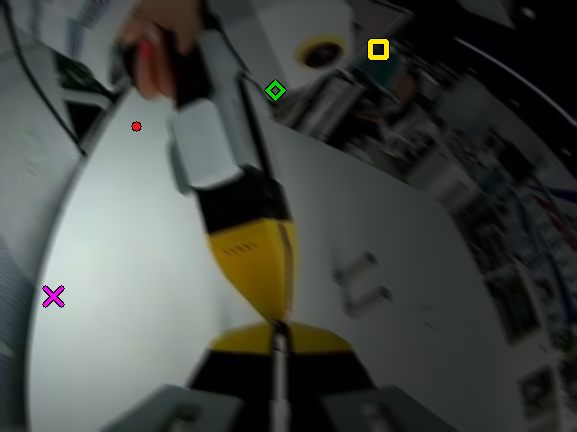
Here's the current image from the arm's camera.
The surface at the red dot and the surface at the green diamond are 0.310 meters apart.
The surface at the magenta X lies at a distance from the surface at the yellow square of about 1.958 meters.
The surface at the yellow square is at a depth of 1.482 meters.
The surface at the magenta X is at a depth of 0.162 meters.
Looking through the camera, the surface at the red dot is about 0.351 meters away.
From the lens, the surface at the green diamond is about 0.150 meters away.
